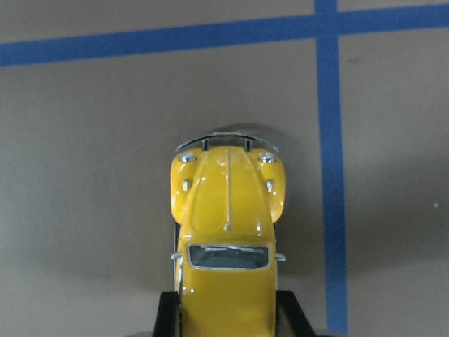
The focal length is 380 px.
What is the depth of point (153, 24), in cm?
16.7
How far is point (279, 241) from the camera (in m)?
0.181
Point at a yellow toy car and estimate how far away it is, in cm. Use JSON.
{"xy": [228, 179], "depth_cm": 14.8}
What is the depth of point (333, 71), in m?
0.170
